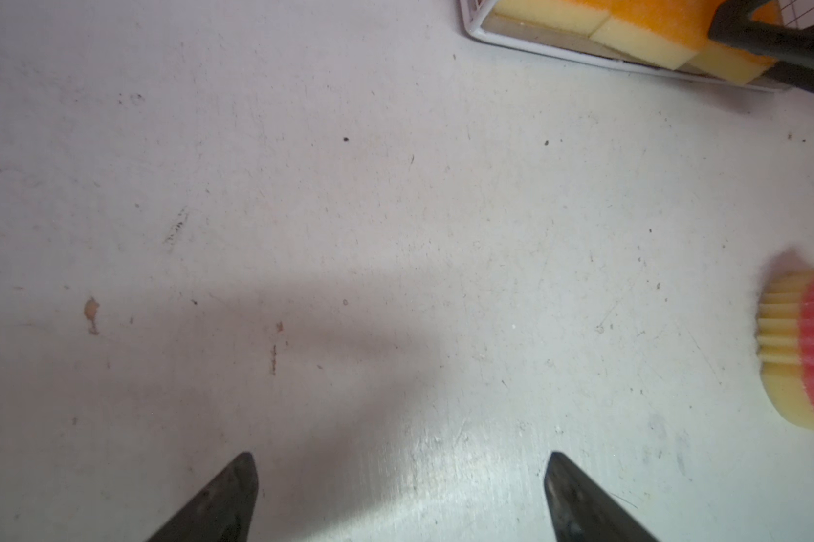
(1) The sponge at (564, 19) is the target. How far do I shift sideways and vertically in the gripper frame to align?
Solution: Right by 3.3 inches, up by 4.9 inches
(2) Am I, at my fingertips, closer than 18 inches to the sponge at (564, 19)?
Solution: Yes
